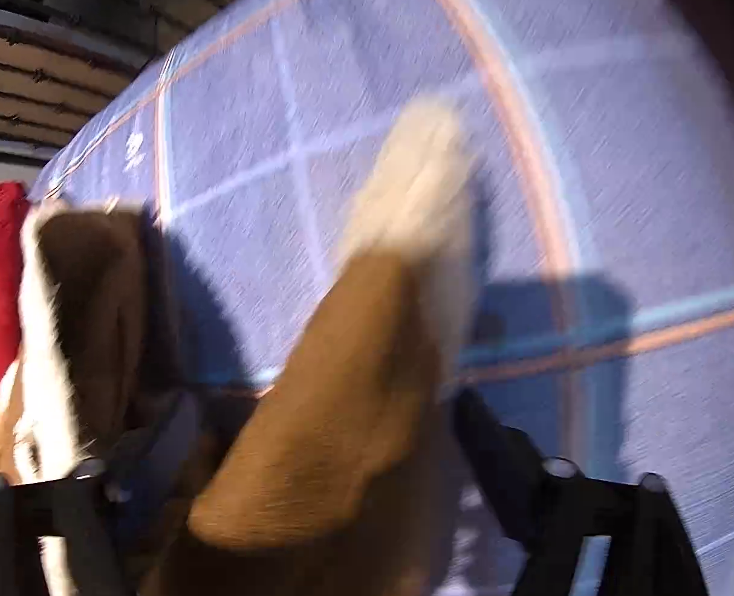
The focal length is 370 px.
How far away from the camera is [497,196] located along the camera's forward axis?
176mm

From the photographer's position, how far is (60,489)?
2.14 inches

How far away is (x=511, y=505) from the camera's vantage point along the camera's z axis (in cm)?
7.2

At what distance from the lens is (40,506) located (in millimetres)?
48

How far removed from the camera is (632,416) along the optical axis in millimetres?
139

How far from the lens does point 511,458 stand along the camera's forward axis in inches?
3.19

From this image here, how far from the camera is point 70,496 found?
5.3 cm

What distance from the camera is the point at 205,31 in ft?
0.86

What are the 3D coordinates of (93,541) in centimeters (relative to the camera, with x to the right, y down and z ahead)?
(-5.0, 4.7, 4.4)

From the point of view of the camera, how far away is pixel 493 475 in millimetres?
83
